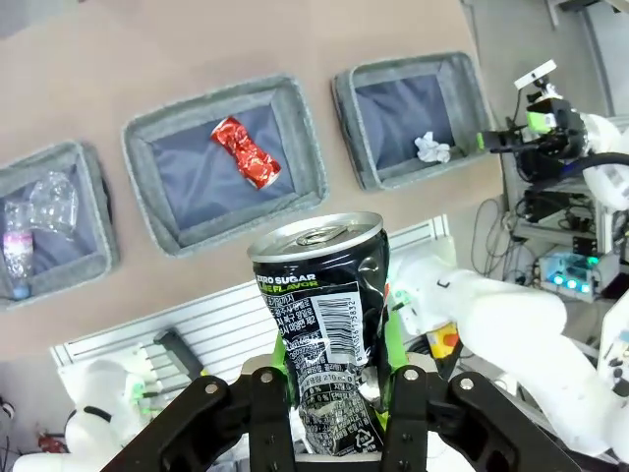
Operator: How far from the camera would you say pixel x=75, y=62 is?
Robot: Its depth is about 460 mm.
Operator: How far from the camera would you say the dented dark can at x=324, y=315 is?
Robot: Its depth is about 114 mm.
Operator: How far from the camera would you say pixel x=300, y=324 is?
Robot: Its depth is about 116 mm.
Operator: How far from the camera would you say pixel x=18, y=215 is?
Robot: Its depth is about 444 mm.
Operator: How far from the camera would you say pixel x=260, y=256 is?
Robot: Its depth is about 115 mm.
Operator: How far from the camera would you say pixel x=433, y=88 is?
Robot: Its depth is about 671 mm.
